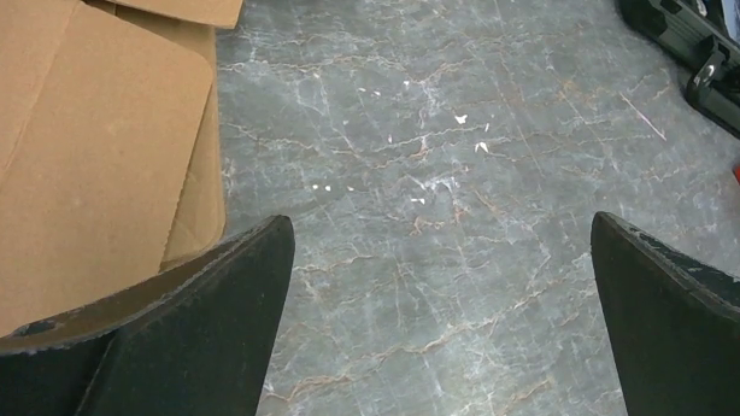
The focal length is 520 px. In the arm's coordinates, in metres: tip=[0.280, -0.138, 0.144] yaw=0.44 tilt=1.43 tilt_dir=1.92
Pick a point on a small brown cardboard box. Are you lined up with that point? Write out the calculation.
Small brown cardboard box: at (75, 180)
Spot straight below the gripper: (289, 323)
Error right in the picture ~ -0.097 m
Error up in the picture ~ 0.033 m
Picture right, in the arm's axes = (cos(yaw), sin(yaw)) = (cos(0.44), sin(0.44)) = (0.905, 0.426)
Picture up, in the arm's axes = (-sin(yaw), cos(yaw)) = (-0.426, 0.905)
Move = error right * picture right + error up * picture up = -0.097 * (0.905, 0.426) + 0.033 * (-0.426, 0.905) = (-0.102, -0.011) m
Goal = tip + move = (0.280, -0.138) + (-0.102, -0.011) = (0.178, -0.149) m
Length of the move = sqrt((-0.102)**2 + (-0.011)**2) = 0.103 m
Lined up (within 0.02 m)? 0.103 >= 0.02, so no
